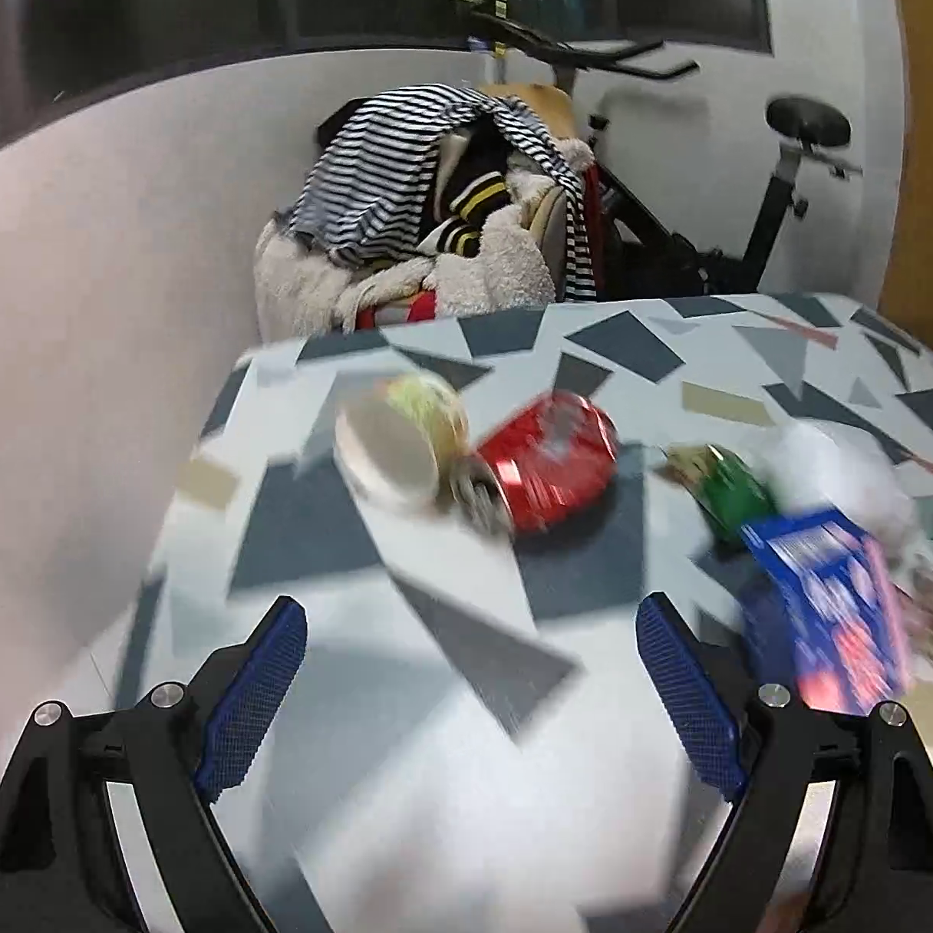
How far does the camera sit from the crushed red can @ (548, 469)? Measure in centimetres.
28 centimetres
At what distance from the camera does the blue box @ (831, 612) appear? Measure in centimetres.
16 centimetres
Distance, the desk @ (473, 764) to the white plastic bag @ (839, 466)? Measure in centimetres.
26 centimetres
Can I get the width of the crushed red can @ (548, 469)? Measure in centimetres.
11 centimetres
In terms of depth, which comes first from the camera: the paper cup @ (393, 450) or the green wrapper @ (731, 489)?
The green wrapper
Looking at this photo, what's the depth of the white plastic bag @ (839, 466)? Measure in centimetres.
22 centimetres
